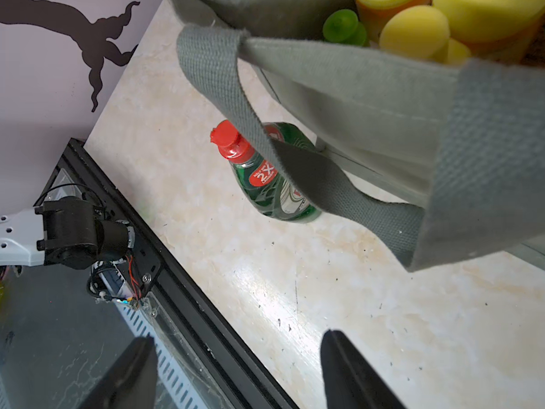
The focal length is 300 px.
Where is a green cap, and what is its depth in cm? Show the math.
Pixel: (342, 26)
Opposite edges: (324, 24), (365, 29)
Size in the image = sqrt((365 - 324)^2 + (29 - 24)^2) = 41 px
Physical size: about 2.9 cm
Depth = focal length * physical size / size in the image = 300 * 2.9 / 41 = 21.2 cm
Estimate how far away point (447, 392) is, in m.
0.285
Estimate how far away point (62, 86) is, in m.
0.647
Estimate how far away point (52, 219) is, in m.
0.418
